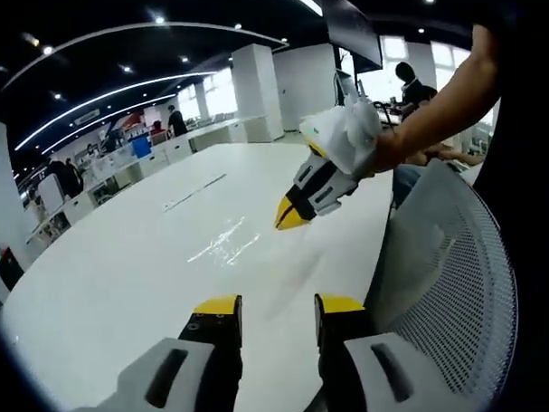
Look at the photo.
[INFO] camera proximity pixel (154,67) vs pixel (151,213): pixel (151,213)
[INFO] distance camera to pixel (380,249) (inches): 11.7
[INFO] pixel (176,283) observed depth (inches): 11.7
